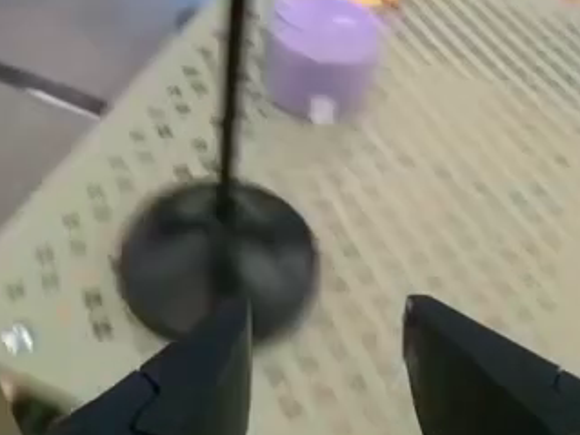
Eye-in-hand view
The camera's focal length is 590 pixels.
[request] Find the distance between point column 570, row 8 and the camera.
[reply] 13.7 inches
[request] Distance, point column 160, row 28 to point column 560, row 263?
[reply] 81.7 inches
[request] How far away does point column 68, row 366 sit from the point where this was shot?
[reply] 7.1 inches
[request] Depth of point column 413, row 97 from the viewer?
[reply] 11.2 inches
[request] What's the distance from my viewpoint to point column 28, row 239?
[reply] 8.2 inches
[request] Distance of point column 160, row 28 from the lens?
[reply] 82.8 inches
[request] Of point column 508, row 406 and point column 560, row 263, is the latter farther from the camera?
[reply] Yes
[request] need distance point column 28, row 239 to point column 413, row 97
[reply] 7.2 inches
